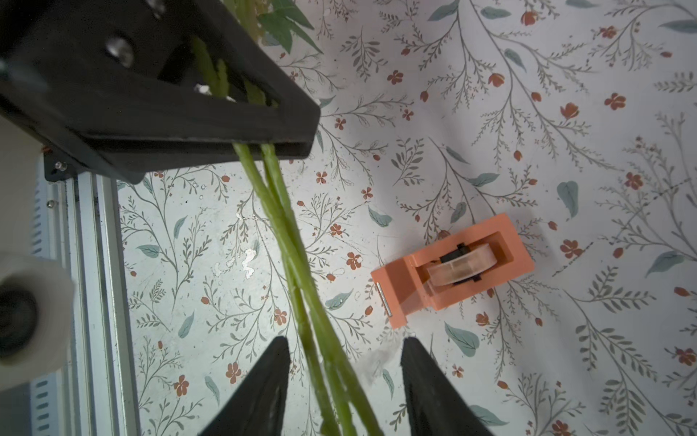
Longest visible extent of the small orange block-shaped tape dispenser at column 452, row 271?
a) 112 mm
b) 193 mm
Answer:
a
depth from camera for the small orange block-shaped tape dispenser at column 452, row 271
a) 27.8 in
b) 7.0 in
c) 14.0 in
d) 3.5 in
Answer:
b
